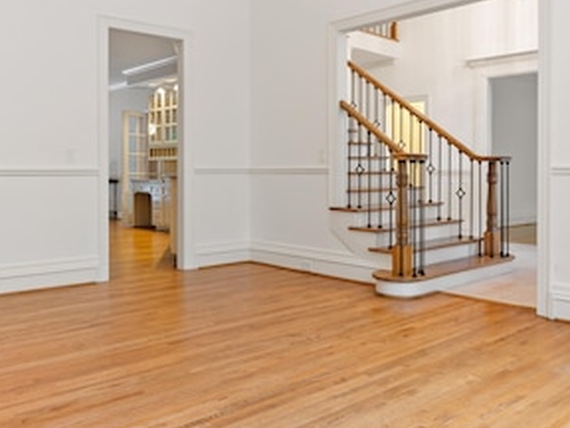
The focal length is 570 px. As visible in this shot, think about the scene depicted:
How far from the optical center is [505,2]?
7334 mm

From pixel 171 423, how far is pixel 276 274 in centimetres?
338

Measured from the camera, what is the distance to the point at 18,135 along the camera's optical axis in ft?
15.9

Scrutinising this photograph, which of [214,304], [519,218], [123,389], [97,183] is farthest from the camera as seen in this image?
[519,218]

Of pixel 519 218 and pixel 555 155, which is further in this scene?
pixel 519 218

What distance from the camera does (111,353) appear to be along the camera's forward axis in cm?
327

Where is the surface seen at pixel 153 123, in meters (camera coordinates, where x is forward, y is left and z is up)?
(11.17, 2.61, 1.81)

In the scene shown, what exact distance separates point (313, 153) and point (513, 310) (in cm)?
248

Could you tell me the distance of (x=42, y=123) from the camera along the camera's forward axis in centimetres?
496

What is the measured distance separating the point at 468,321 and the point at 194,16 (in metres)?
4.06

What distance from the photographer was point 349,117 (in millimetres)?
5546

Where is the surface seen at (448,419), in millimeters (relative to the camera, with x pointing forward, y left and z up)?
(2386, -671, -834)

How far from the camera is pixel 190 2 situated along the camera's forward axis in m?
5.81

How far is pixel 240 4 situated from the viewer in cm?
623

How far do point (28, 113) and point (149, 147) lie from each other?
255 inches

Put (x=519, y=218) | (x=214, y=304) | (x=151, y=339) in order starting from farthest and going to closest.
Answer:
(x=519, y=218) > (x=214, y=304) > (x=151, y=339)

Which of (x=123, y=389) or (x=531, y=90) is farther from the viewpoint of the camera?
(x=531, y=90)

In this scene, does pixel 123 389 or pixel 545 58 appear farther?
pixel 545 58

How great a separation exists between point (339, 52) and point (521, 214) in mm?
5989

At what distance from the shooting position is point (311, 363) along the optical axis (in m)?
3.07

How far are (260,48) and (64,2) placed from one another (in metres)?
2.11

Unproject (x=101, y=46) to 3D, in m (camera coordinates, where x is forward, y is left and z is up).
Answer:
(5.22, 1.71, 1.57)

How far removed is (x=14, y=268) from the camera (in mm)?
4884
